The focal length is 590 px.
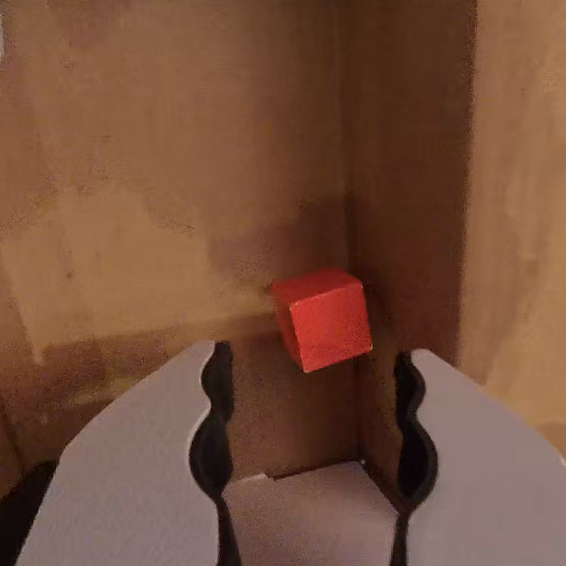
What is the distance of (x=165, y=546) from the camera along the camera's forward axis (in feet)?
0.24

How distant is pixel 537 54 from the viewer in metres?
0.11

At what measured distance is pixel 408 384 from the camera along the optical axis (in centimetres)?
11.6

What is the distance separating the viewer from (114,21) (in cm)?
14.6

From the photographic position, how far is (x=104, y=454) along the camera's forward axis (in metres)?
0.09

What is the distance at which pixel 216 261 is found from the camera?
164 millimetres

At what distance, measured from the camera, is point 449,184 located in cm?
12.6
